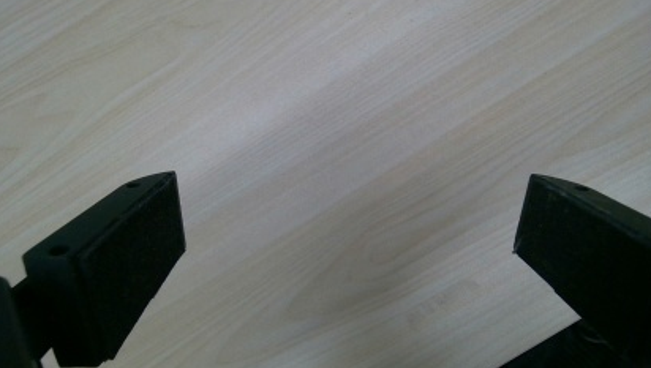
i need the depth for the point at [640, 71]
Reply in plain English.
About 17.3 cm.
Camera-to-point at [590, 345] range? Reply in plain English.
Roughly 15.8 cm from the viewpoint.
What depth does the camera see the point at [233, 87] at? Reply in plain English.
Close to 19.8 cm.
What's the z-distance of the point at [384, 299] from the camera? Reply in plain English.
It's 17.2 cm away.
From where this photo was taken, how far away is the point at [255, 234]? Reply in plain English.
The point at [255, 234] sits about 18.5 cm away.
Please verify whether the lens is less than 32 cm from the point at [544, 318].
yes
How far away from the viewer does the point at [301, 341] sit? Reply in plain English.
17.4 cm or so.
